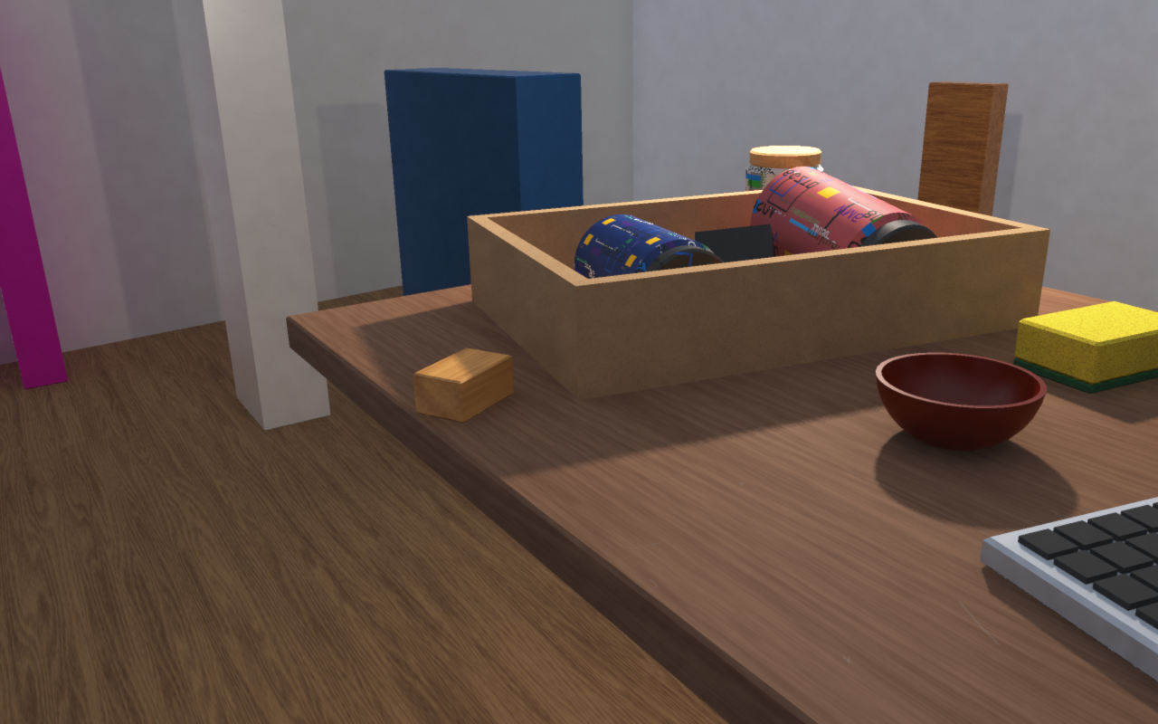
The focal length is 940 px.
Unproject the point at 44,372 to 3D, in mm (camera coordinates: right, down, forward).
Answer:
(-1912, 37, 3353)

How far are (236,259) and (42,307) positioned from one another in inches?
39.75

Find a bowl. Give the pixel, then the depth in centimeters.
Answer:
(959,388), 55.7 centimeters

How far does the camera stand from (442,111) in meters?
2.710

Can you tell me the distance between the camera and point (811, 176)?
0.780 meters

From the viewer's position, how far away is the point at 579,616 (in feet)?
6.447

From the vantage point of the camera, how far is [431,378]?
0.567 metres

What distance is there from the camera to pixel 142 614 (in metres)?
2.006

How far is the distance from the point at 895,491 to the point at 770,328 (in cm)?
18.8

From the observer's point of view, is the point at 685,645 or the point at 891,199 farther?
the point at 891,199

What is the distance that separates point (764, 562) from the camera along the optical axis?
41.1 cm

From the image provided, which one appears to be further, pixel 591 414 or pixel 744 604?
pixel 591 414

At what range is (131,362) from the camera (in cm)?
359.4

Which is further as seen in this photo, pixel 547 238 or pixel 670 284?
pixel 547 238

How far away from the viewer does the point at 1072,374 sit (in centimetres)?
59.7

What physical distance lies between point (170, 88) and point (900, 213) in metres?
3.699

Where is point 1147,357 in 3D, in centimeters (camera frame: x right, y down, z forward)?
(36.5, -0.3, 60.1)

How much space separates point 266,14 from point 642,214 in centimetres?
216.2
